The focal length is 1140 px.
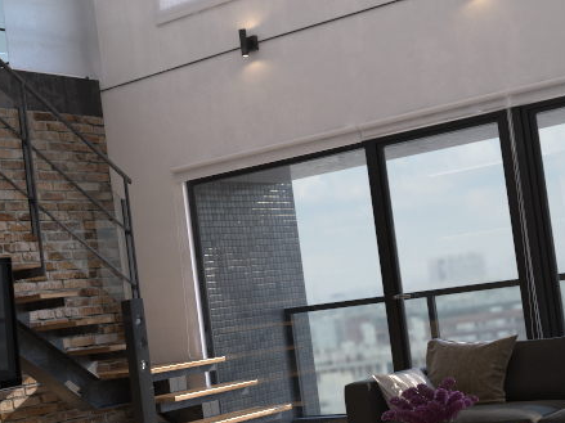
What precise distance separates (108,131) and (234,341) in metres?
1.93

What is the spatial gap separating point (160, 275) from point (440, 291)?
228 cm

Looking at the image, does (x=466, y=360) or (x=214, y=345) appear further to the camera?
(x=214, y=345)

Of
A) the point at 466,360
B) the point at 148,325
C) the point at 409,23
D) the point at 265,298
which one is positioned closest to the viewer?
the point at 466,360

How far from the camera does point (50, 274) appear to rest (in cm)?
809

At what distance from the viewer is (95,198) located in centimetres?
721

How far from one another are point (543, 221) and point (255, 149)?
2111mm

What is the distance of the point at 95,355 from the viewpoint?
7554 millimetres

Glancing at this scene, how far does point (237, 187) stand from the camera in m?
8.12

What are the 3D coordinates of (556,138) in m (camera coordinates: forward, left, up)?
(6.77, -1.62, 0.43)

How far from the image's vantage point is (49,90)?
8369mm

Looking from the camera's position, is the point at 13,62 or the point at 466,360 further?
the point at 13,62

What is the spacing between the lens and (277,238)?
26.0 ft

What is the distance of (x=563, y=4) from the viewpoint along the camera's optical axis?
21.8 feet

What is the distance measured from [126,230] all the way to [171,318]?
124cm

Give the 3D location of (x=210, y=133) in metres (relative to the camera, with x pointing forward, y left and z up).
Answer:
(8.18, 0.52, 0.56)

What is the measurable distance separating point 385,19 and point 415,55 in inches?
12.9

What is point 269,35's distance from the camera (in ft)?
25.8

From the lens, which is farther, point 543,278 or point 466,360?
point 543,278

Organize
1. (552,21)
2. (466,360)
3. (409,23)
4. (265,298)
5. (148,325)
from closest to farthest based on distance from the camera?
(466,360)
(552,21)
(409,23)
(265,298)
(148,325)

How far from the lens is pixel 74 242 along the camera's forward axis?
6994 millimetres

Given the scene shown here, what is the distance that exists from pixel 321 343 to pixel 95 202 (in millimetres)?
1808

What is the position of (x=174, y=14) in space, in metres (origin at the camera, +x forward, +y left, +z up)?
(8.36, 0.79, 1.43)
